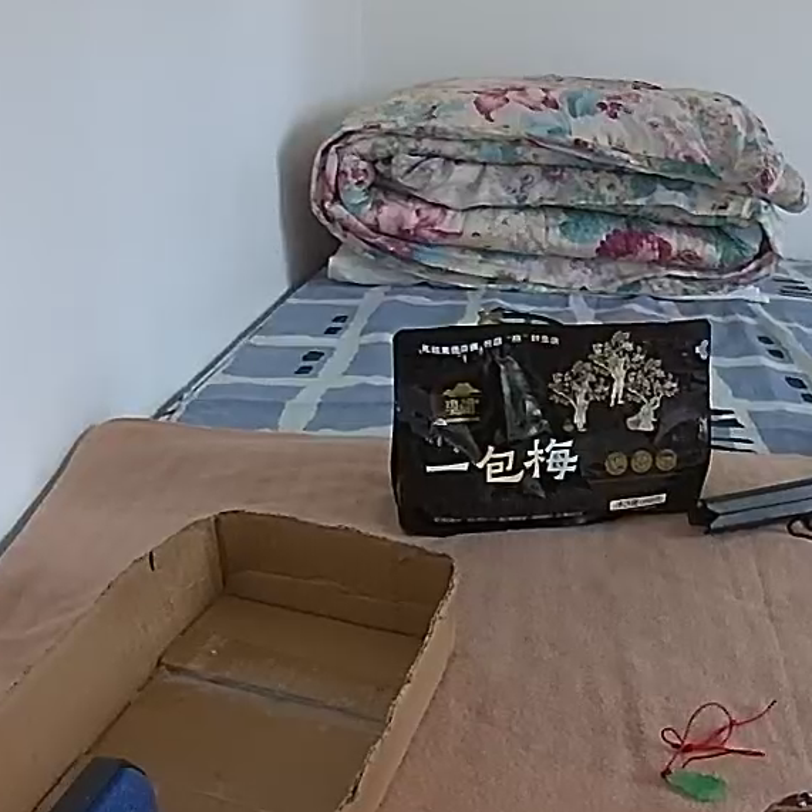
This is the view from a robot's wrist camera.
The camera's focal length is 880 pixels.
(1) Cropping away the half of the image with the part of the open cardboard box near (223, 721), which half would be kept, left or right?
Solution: Right.
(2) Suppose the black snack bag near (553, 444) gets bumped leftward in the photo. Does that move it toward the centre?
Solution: Yes.
